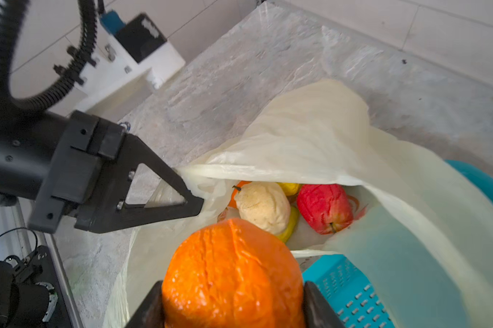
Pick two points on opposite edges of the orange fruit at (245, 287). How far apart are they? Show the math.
Physical size ≈ 4.8 cm
Opposite edges: (161, 287), (302, 287)
Size in the image = 302 − 161 = 141 px
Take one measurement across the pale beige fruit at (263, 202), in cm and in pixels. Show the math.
Physical size ≈ 7.6 cm
Opposite edges: (240, 190), (289, 217)
Size in the image = √((289 − 240)² + (217 − 190)²) = 56 px
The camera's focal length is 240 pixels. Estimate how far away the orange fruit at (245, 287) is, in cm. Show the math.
Depth = focal length × physical size ÷ size in the image = 240 × 4.8 ÷ 141 = 8.2 cm
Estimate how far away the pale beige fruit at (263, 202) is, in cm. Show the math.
Depth = focal length × physical size ÷ size in the image = 240 × 7.6 ÷ 56 = 32.6 cm
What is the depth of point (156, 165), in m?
0.181
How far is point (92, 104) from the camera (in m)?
0.164
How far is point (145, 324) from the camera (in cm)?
7.0
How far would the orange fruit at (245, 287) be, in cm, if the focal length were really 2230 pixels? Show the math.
Depth = focal length × physical size ÷ size in the image = 2230 × 4.8 ÷ 141 = 75.9 cm
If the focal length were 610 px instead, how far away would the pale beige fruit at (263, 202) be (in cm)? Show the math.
Depth = focal length × physical size ÷ size in the image = 610 × 7.6 ÷ 56 = 82.8 cm
